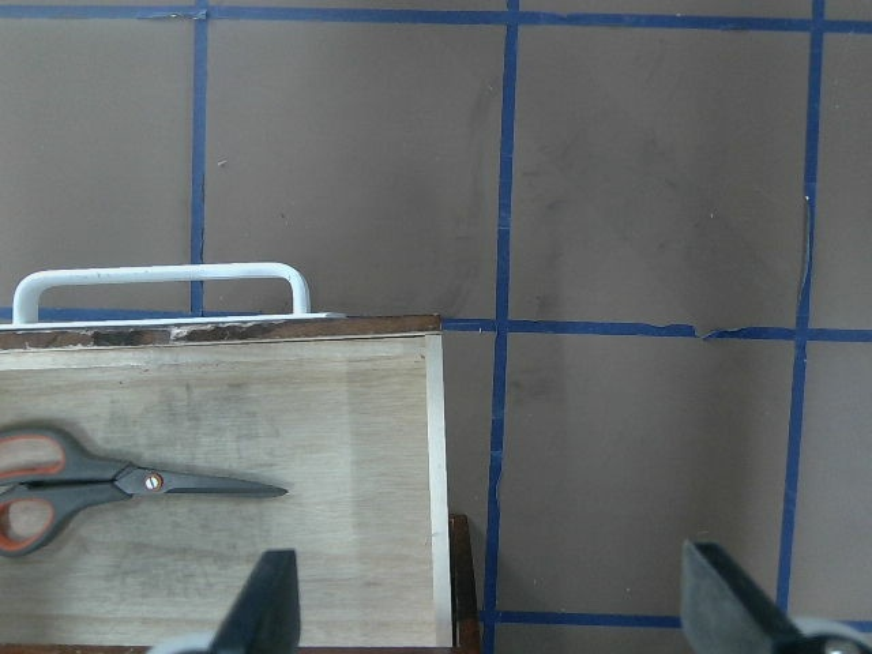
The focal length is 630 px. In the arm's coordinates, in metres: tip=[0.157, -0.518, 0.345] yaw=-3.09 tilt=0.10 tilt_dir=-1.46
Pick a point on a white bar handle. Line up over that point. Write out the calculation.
White bar handle: at (25, 303)
Where the gripper would land: (461, 401)
Offset right in the picture ~ -0.248 m
Offset up in the picture ~ 0.077 m
Picture right, in the arm's axes = (cos(yaw), sin(yaw)) = (cos(-3.09), sin(-3.09)) = (-0.999, -0.052)
Picture up, in the arm's axes = (-sin(yaw), cos(yaw)) = (0.052, -0.999)
Move = offset right * picture right + offset up * picture up = -0.248 * (-0.999, -0.052) + 0.077 * (0.052, -0.999) = (0.252, -0.064) m
Target = tip + move = (0.157, -0.518) + (0.252, -0.064) = (0.409, -0.582) m
Length of the move = sqrt(0.252**2 + (-0.064)**2) = 0.260 m
Lined up to begin with (within 0.02 m)? 0.260 >= 0.02, so no
